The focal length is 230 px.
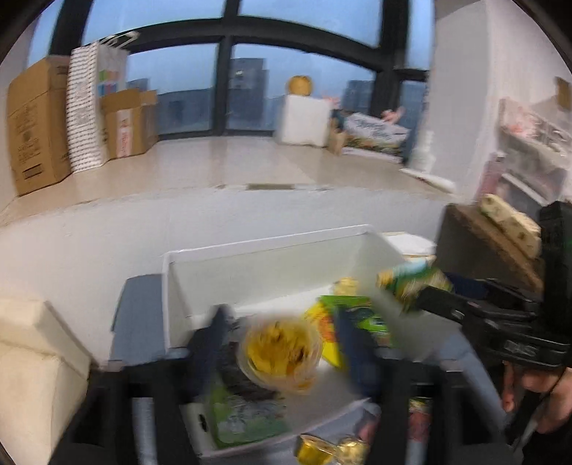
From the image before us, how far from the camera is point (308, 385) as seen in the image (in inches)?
8.39

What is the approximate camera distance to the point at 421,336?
0.235 meters

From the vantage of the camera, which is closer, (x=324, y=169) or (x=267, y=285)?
(x=267, y=285)

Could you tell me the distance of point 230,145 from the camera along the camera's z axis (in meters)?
0.659

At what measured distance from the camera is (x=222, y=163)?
1.594ft

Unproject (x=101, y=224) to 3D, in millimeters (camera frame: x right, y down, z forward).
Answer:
(-343, -23, 318)

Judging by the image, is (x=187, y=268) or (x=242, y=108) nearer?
(x=187, y=268)

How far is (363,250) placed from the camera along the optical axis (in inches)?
13.45

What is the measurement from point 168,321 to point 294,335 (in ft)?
0.360

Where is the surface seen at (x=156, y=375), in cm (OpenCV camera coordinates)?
(-4.5, 4.8, 5.6)

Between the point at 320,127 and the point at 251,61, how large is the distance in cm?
39.9

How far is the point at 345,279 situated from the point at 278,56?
0.872 meters

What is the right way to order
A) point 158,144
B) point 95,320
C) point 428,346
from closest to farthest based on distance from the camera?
point 428,346
point 95,320
point 158,144

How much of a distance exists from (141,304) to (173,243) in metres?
0.137

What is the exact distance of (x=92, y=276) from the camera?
0.360 metres

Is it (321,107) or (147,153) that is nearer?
(147,153)

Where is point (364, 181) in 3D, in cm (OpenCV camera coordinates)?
(18.6, -12.2, 50.6)

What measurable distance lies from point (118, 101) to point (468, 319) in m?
0.798

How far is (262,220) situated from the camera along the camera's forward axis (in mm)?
426

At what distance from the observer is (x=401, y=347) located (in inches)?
10.42

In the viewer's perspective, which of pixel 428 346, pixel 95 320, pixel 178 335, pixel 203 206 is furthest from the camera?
pixel 95 320

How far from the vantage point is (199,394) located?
5.6cm

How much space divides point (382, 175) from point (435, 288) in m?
0.513
